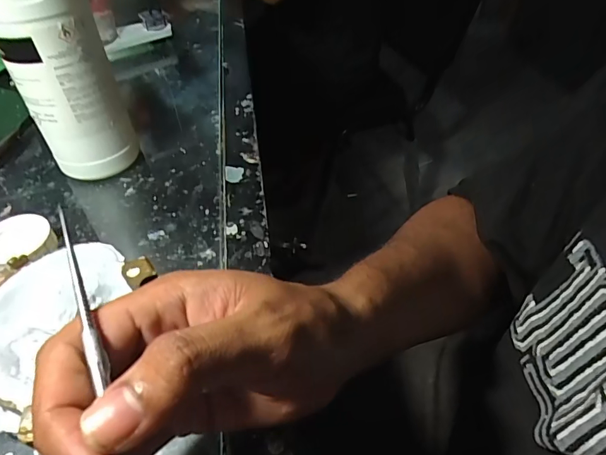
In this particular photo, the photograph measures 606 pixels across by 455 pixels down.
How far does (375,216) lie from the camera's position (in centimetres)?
147.4

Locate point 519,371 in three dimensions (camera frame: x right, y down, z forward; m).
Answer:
(0.136, 0.091, 0.270)

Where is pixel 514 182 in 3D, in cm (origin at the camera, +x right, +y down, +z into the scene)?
(14.8, -3.2, 30.2)

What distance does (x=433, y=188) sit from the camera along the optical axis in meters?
1.59

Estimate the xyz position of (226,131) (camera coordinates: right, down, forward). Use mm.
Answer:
(-76, -94, 422)

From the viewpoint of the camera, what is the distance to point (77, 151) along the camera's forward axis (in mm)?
337

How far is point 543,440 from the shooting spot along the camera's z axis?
233 millimetres

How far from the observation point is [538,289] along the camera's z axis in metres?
0.27

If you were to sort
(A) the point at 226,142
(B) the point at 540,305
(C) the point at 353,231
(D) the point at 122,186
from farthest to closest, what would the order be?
(C) the point at 353,231 > (A) the point at 226,142 > (D) the point at 122,186 > (B) the point at 540,305

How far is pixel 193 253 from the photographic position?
30.1 centimetres

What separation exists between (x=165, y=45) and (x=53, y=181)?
30.4 centimetres

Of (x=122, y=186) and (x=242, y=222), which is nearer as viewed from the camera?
(x=242, y=222)

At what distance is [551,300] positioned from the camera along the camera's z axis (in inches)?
9.94

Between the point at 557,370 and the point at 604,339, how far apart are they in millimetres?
37

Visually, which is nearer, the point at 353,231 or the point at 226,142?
the point at 226,142

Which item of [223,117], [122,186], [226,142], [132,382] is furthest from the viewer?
[223,117]

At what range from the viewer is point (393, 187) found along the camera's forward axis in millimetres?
1500

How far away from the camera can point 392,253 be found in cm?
26.7

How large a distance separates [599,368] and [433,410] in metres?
0.26

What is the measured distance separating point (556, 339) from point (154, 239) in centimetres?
26.6

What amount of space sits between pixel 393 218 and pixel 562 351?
1.26 meters

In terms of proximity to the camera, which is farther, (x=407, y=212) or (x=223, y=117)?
(x=407, y=212)

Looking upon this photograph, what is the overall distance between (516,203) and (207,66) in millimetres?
389
